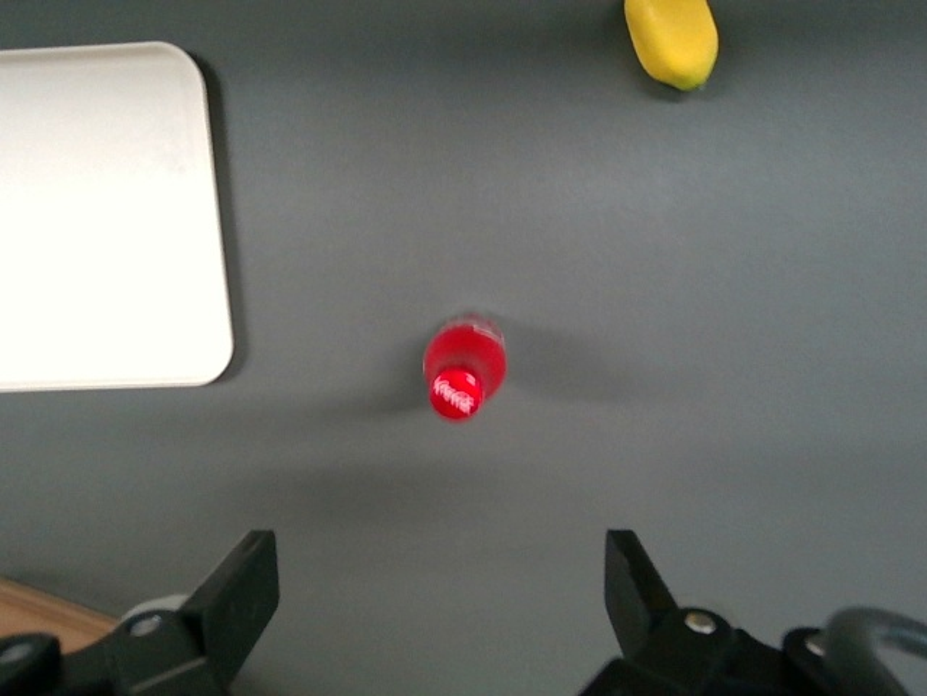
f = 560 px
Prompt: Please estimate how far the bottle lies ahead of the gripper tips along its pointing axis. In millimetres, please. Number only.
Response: 162

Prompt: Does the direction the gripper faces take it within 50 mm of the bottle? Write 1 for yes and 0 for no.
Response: 1

